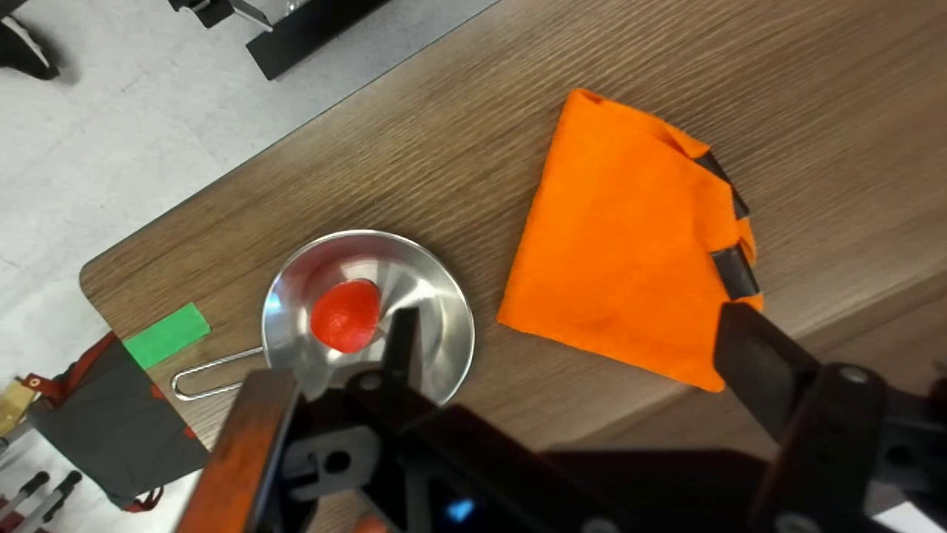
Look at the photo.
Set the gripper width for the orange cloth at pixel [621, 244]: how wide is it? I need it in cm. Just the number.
14.3
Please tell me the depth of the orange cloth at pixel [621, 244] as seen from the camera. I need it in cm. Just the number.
36.0
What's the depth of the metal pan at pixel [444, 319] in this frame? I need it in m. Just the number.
0.376
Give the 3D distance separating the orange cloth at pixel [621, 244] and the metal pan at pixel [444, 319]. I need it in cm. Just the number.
13.0
